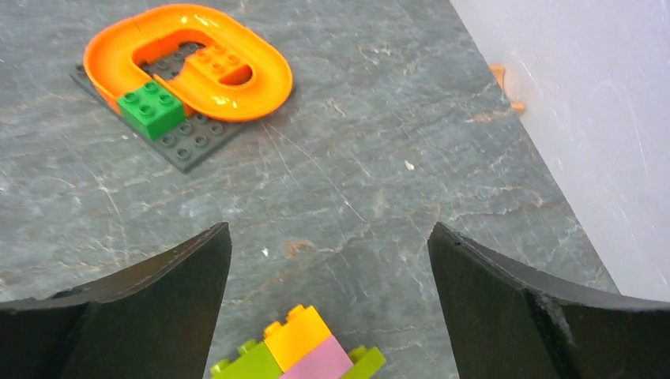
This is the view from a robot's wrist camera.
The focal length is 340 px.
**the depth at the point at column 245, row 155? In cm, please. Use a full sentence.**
Measured from the camera, the point at column 245, row 155 is 26.7 cm away.

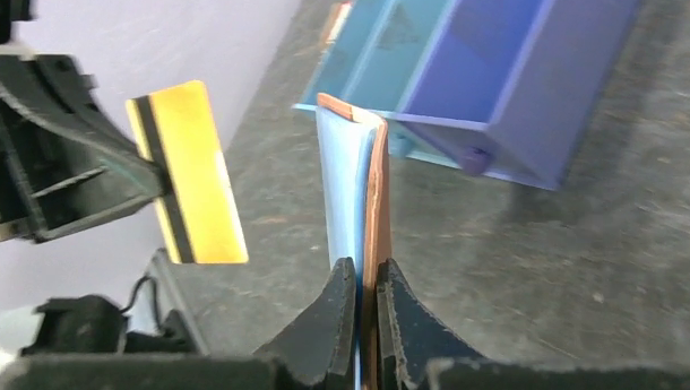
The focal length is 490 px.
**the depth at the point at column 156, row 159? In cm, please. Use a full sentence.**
Measured from the camera, the point at column 156, row 159 is 24.4 cm away.

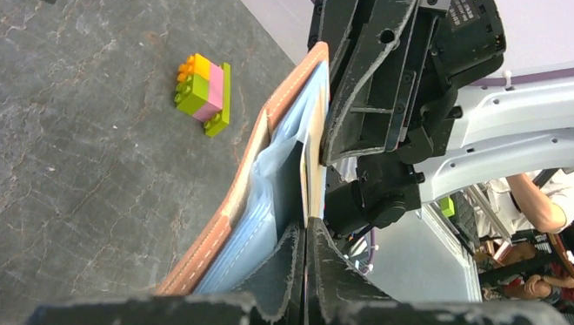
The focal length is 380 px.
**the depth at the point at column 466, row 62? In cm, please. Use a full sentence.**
Measured from the camera, the point at column 466, row 62 is 28.1 cm away.

